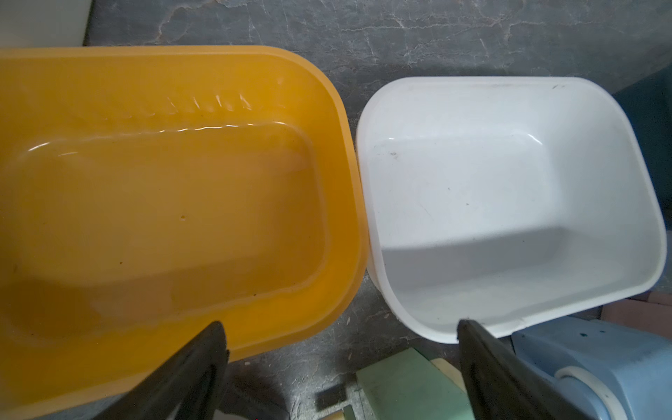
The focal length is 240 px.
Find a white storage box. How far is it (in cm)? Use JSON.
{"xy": [516, 228], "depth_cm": 23.3}
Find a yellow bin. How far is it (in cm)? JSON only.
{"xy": [183, 202], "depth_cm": 17.9}
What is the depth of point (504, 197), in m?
0.24
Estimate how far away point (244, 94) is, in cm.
17.3
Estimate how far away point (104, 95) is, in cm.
14.9
